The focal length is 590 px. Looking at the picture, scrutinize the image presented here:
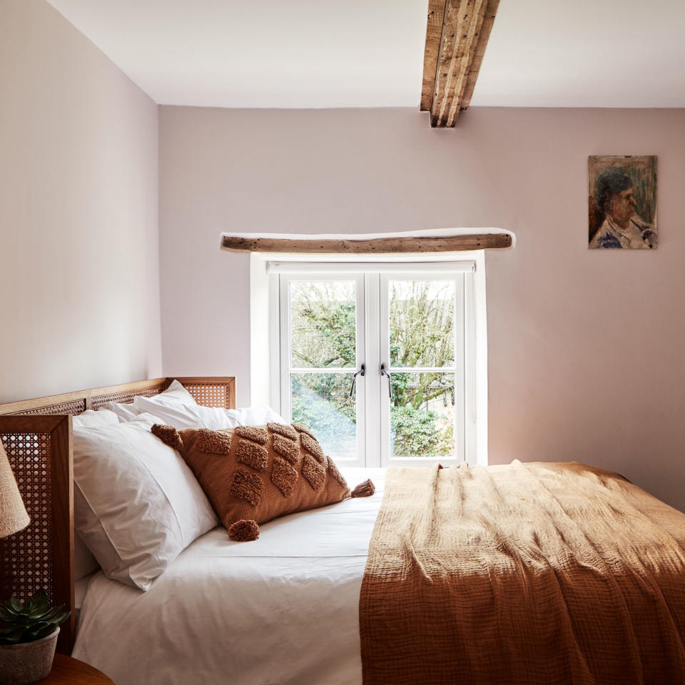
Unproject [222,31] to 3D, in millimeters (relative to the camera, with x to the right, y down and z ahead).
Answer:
(-484, -1259, 2391)

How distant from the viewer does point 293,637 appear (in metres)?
1.42

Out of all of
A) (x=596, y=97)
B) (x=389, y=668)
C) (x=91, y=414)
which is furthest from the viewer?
(x=596, y=97)

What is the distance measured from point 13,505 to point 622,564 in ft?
4.70

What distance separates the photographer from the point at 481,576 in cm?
149

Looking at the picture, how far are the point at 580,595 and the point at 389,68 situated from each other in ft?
7.56

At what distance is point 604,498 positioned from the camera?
2146mm

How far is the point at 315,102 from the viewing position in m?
3.10

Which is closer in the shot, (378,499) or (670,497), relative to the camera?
(378,499)

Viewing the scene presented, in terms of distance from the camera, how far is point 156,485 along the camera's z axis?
1687mm

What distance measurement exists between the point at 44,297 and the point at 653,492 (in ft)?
10.0

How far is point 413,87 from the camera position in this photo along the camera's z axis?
293 cm

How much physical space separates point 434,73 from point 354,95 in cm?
50

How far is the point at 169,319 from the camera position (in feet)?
10.4

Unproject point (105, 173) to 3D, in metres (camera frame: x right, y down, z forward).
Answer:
(-1.03, -0.73, 2.56)

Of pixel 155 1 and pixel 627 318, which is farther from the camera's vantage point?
pixel 627 318

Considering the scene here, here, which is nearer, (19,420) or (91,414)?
(19,420)

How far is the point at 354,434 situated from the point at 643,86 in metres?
2.42

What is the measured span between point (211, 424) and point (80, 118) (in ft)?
4.36

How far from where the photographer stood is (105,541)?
1.56 metres

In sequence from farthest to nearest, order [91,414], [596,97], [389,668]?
[596,97] → [91,414] → [389,668]

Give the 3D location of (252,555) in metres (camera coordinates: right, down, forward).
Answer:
(-0.25, 0.60, 1.66)

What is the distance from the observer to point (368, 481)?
2371 millimetres
